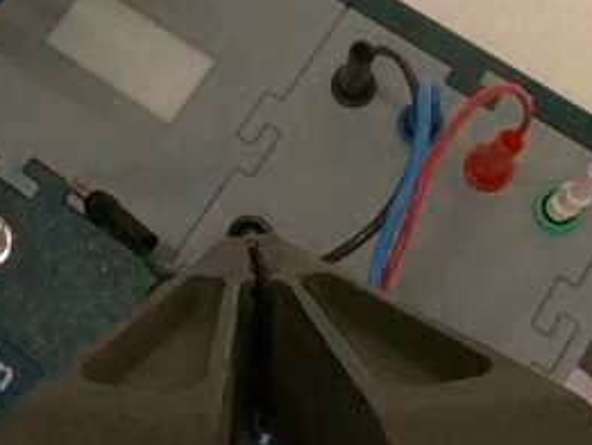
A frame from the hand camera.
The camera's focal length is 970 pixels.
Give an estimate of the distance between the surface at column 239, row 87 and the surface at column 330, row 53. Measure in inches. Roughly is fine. 1
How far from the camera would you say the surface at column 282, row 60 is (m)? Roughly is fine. 0.29
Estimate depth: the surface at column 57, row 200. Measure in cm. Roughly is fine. 28
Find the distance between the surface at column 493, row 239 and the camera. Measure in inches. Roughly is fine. 11
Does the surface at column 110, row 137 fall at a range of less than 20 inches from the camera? yes
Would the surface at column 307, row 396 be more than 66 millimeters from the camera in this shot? yes
